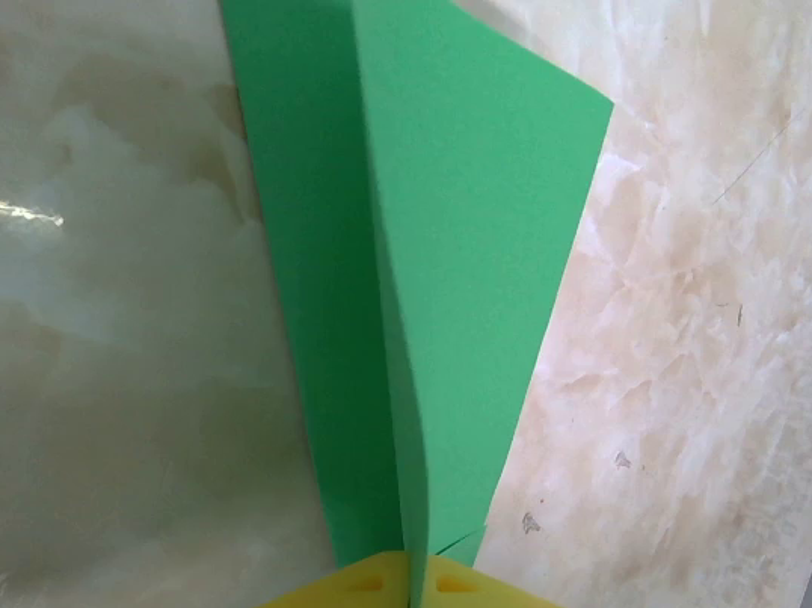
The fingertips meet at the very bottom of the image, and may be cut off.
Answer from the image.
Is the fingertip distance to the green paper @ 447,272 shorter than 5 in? yes
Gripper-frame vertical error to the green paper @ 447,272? 1.3 in up
